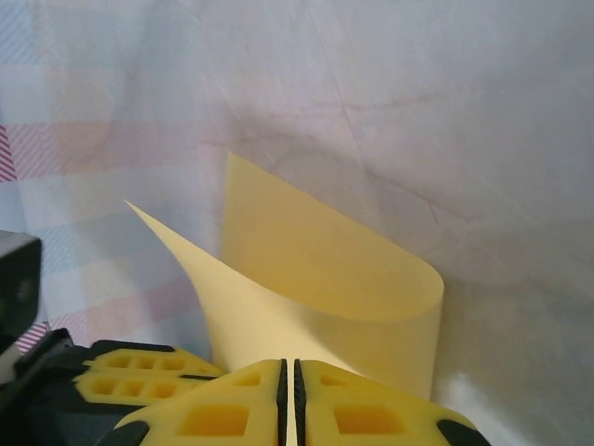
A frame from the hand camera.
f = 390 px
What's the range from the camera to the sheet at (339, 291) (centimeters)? Roughly 11.2 centimeters.
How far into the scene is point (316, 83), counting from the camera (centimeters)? The camera is 10.4 centimeters from point (316, 83).
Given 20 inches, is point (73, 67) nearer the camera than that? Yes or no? Yes
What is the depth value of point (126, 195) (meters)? Somewhere near 0.229 meters.
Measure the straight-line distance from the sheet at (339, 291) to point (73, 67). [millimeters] Best guess: 245 millimeters.
